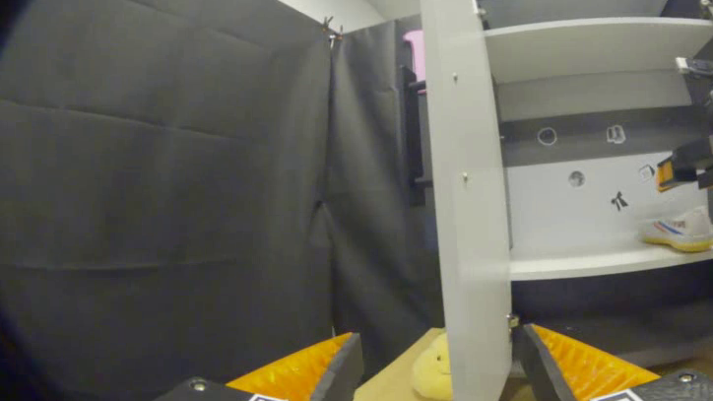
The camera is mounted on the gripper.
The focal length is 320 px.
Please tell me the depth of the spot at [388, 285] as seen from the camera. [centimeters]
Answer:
112.1 cm or so.
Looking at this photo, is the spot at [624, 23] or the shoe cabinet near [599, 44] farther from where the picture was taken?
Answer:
The shoe cabinet near [599, 44] is the more distant one.
